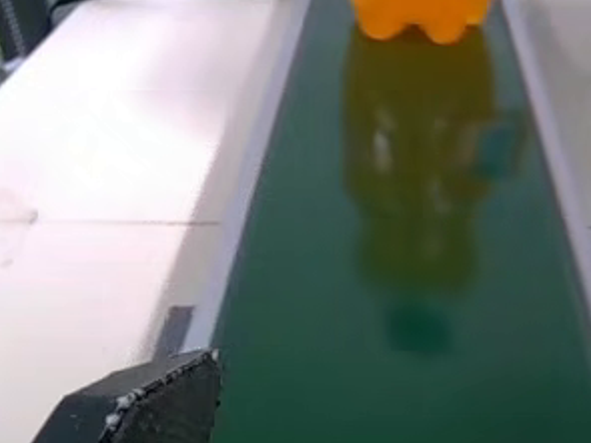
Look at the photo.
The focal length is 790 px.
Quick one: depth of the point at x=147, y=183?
Approx. 37.7 centimeters
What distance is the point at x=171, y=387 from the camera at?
Approx. 8.6 centimeters
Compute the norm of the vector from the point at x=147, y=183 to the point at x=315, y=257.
Approx. 19.4 centimeters
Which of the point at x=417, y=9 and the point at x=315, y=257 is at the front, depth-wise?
The point at x=315, y=257
